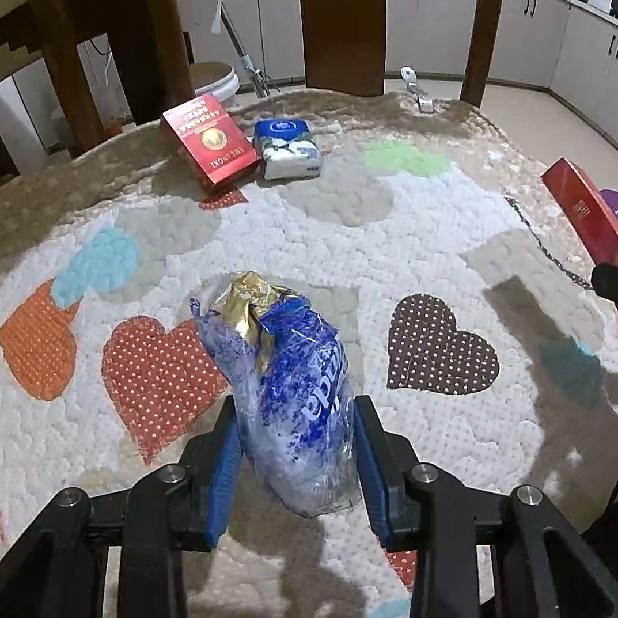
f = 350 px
* **the blue-white packet seen at <280, 356> physical width:** 36 mm
* **depth of the blue-white packet seen at <280, 356>:** 103 mm
